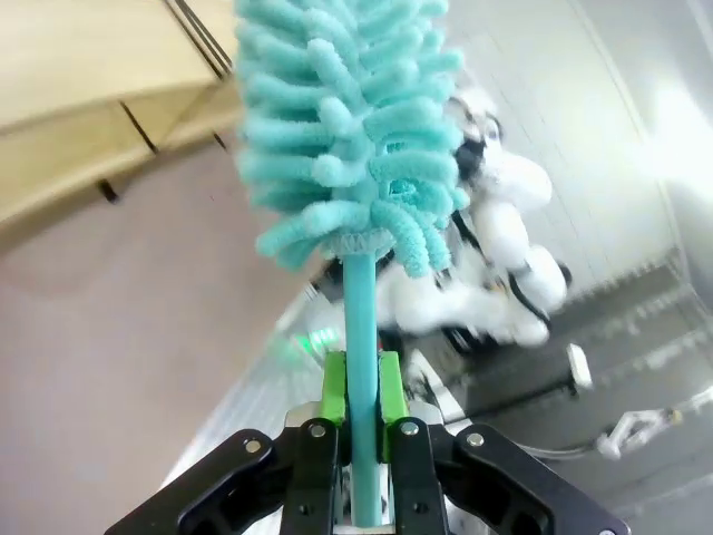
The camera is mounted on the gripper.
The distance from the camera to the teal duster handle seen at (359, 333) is 4.8 inches.
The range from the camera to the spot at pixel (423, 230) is 4.4 inches.
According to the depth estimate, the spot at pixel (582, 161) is 121.3 inches from the camera.
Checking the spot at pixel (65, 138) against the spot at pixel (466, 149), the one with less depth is the spot at pixel (65, 138).
